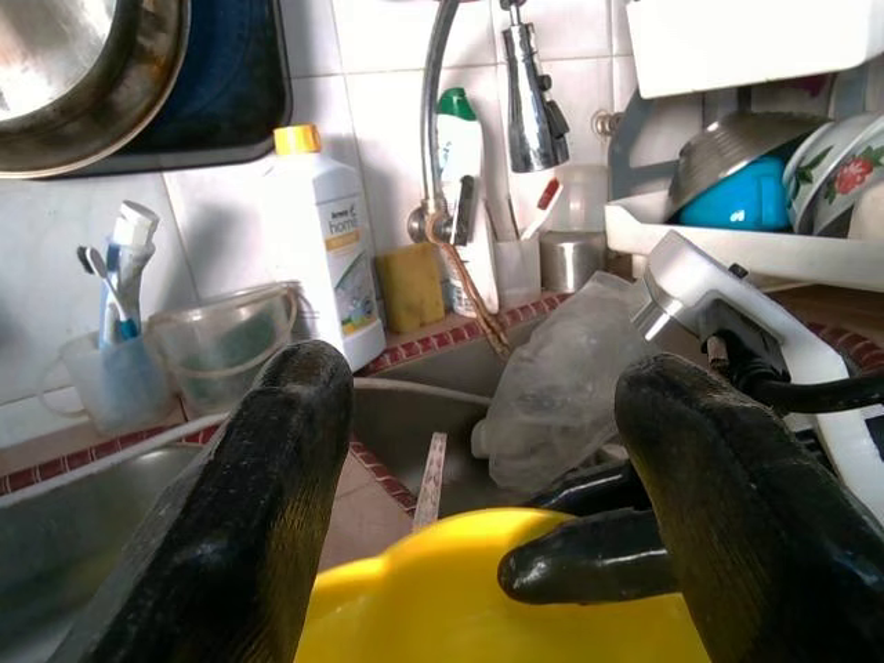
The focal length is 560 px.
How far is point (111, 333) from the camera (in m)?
0.443
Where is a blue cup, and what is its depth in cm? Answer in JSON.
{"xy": [747, 200], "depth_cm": 62.7}
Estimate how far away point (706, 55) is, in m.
0.542
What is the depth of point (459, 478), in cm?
60.4
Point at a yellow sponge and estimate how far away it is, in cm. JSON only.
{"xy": [406, 270], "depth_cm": 60.7}
